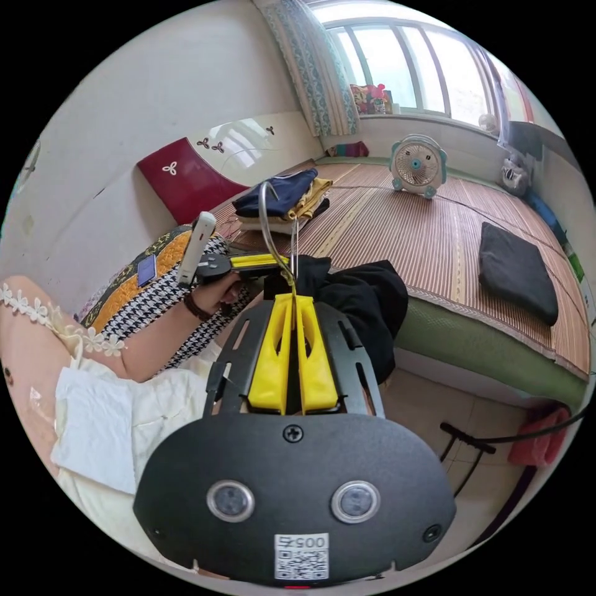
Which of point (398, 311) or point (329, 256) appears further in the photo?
point (329, 256)

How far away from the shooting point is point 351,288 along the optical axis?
41.0 cm

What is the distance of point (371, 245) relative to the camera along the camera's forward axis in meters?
0.577

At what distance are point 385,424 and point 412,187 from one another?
1.122m

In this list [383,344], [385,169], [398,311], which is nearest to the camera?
[383,344]

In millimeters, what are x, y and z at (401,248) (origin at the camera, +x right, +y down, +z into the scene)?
(357, -187, 534)

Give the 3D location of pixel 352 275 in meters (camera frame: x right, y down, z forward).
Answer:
(0.150, -0.073, 0.482)

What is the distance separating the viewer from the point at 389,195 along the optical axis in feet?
2.554

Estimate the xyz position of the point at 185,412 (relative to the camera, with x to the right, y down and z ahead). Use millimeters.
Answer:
(-195, 189, 219)

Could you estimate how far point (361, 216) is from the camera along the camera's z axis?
0.701 metres

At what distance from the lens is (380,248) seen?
1.829 feet

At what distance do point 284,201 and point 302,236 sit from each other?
0.162 metres

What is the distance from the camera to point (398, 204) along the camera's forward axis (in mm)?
709

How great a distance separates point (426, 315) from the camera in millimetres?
399

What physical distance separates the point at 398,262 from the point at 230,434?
594mm

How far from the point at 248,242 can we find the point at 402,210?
767mm

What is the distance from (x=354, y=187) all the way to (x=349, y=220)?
1.521 feet

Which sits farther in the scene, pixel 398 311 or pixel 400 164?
pixel 400 164

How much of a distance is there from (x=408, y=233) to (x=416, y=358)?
48.3 cm

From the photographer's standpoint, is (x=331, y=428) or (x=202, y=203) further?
(x=202, y=203)

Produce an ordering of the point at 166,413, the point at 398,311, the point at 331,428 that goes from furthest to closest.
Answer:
1. the point at 398,311
2. the point at 166,413
3. the point at 331,428

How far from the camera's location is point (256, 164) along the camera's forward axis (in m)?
1.153

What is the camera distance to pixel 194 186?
863mm
